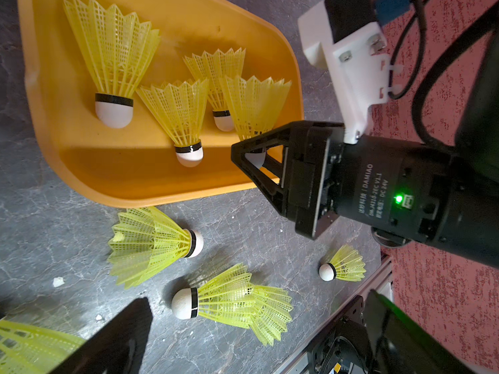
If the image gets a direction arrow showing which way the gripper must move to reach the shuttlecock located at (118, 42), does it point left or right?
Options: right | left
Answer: left
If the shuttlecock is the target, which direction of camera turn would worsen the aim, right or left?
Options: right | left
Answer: right
